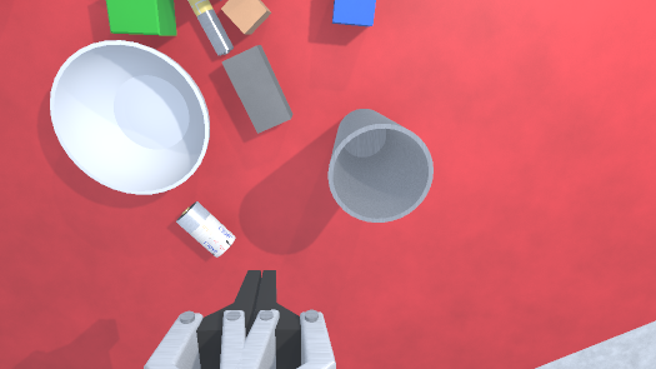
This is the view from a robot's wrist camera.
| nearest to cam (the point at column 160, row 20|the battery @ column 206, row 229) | The point at column 160, row 20 |
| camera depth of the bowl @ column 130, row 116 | 32.1 centimetres |
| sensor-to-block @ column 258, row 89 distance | 29.7 centimetres |
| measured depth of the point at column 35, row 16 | 29.5 centimetres |
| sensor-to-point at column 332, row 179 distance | 23.5 centimetres |
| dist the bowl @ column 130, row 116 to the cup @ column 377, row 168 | 21.7 centimetres |
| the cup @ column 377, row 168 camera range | 31.2 centimetres |
